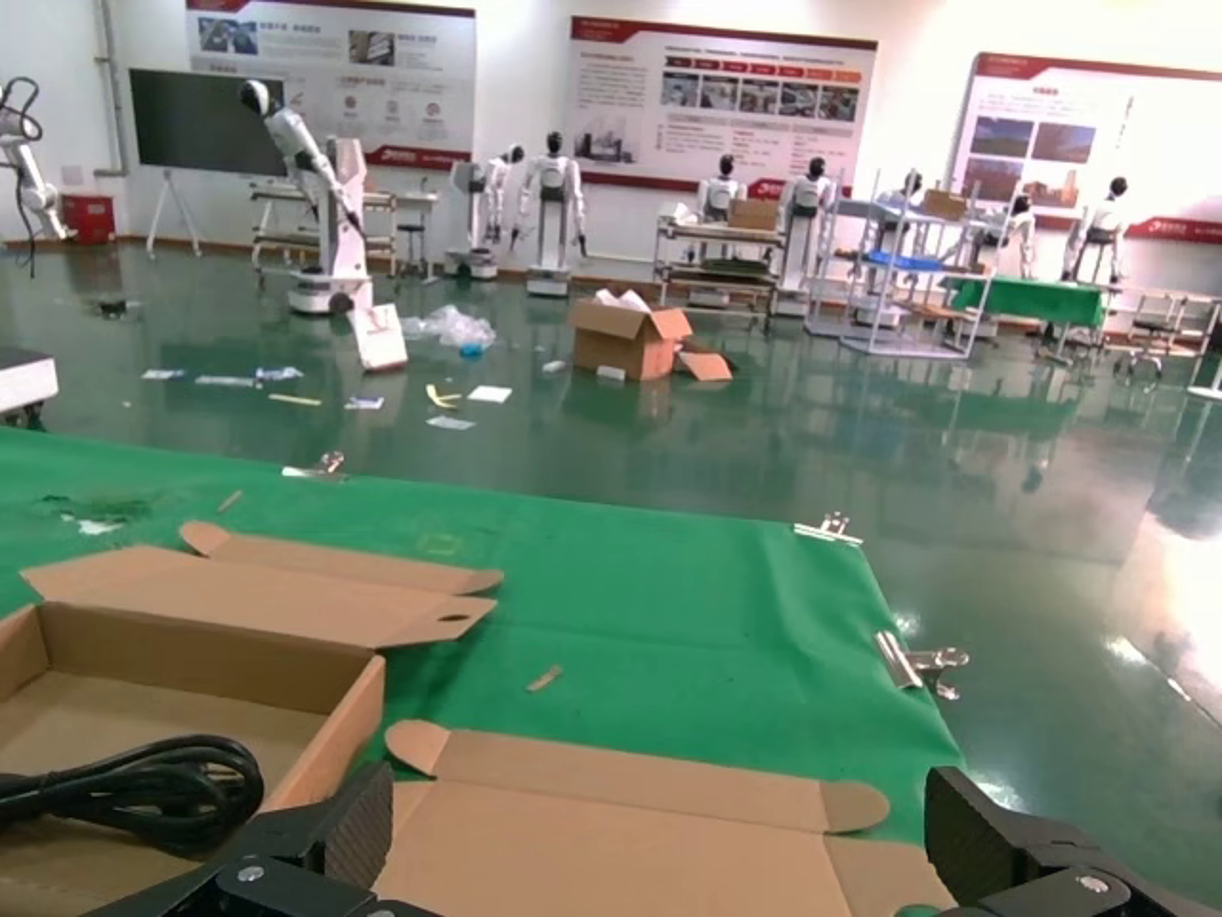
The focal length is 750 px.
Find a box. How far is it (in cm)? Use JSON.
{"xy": [621, 339], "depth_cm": 434.0}
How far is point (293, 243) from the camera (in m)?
5.886
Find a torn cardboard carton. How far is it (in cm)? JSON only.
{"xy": [548, 830], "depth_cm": 40.5}
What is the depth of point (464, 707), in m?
0.500
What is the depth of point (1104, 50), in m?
5.493
